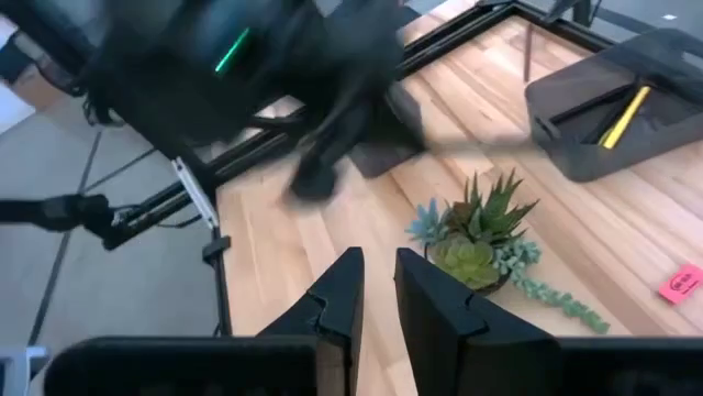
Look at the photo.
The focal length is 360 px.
Q: How far must the jaws travel forward to reach the level of the pink eraser at x=679, y=286?
A: The pink eraser at x=679, y=286: 211 millimetres.
Q: How far left/right must the TCP travel to sit in line with the pink eraser at x=679, y=286?
A: Approximately 327 millimetres to the right.
Q: Relative to the claw's center line in the wrist camera, how far up or down is the pink eraser at x=679, y=286?
A: Offset is 152 millimetres down.
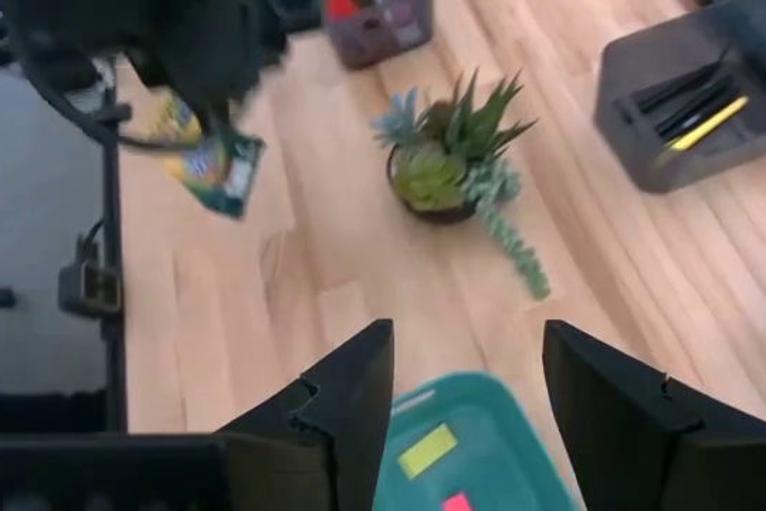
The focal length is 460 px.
Q: How far must the jaws travel forward to reach the level of the yellow eraser at x=439, y=440?
A: The yellow eraser at x=439, y=440: 208 millimetres.
Q: How far left/right must the TCP travel to sit in line with the yellow eraser at x=439, y=440?
A: Approximately 3 millimetres to the left.
Q: Relative to the claw's center line in the wrist camera, how far up or down is the yellow eraser at x=439, y=440?
A: Offset is 219 millimetres down.
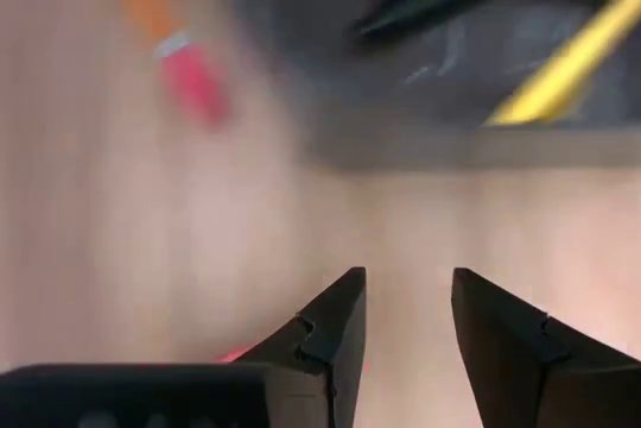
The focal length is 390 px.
Q: How far must the jaws travel forward to reach the level of the pink eraser at x=194, y=83?
A: The pink eraser at x=194, y=83: 44 millimetres.
Q: How far left/right must the TCP travel to sit in line with the pink eraser at x=194, y=83?
A: Approximately 73 millimetres to the left.
Q: Relative to the claw's center line in the wrist camera, how far up or down is the pink eraser at x=194, y=83?
A: Offset is 52 millimetres up.
